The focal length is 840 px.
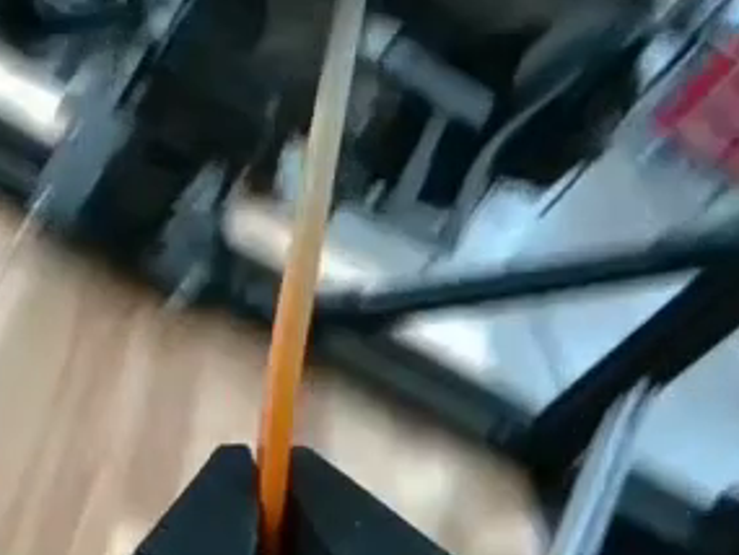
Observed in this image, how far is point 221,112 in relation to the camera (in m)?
0.494

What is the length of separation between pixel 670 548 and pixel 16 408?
0.560 metres

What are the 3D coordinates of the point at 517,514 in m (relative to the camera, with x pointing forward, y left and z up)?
(0.635, -0.104, -0.174)

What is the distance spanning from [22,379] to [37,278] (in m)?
0.087

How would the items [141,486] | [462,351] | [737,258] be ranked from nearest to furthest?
[141,486]
[737,258]
[462,351]

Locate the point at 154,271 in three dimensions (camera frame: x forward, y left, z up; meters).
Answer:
(0.547, 0.144, 0.005)

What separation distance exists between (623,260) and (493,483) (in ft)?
0.606

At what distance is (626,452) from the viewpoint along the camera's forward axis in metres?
0.646

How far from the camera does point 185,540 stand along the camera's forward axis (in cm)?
7.3

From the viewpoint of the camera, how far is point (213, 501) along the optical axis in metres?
0.083

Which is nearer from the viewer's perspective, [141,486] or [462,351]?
[141,486]

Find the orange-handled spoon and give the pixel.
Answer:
[286, 361]

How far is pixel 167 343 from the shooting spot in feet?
1.702

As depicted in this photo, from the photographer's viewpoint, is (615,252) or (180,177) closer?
(180,177)

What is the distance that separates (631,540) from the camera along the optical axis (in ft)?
2.389

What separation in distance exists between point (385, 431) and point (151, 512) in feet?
0.748

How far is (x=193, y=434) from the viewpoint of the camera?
473mm

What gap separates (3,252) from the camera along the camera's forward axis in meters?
0.481
